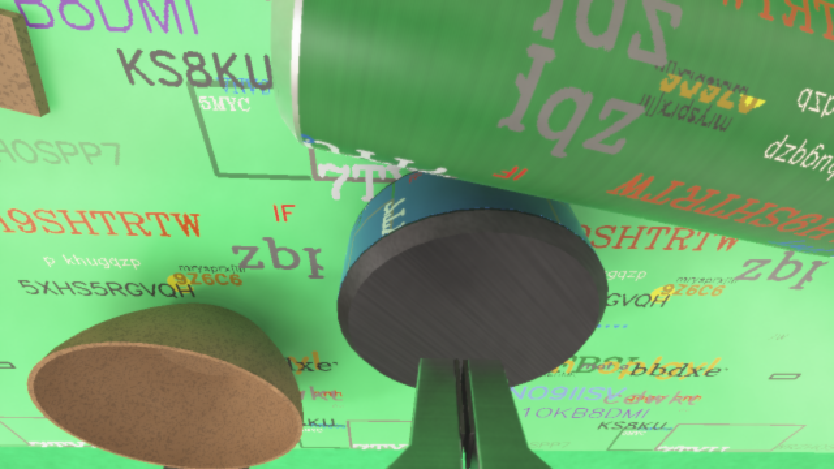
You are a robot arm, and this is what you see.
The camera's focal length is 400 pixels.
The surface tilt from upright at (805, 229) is 63°.
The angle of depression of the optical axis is 51°.
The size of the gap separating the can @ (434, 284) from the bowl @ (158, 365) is 0.032 m.
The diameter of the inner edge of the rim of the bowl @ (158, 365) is 0.093 m.
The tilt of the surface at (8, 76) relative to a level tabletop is 0°.
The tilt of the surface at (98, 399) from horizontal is 63°.
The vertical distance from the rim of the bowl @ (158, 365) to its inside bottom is 0.034 m.
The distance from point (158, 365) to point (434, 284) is 0.153 m.
